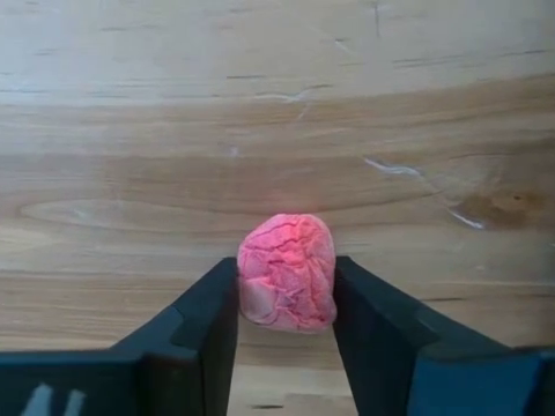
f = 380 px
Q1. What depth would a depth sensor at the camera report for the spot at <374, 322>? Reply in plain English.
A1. 75 mm or so.

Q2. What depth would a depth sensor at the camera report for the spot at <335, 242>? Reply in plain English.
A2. 107 mm or so.

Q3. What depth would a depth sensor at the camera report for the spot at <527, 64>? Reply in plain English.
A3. 91 mm or so.

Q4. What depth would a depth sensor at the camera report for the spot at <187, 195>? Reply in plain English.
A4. 104 mm or so.

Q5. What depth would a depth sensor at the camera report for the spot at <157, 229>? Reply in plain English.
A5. 107 mm or so.

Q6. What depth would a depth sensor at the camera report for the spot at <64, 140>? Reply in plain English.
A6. 100 mm or so.

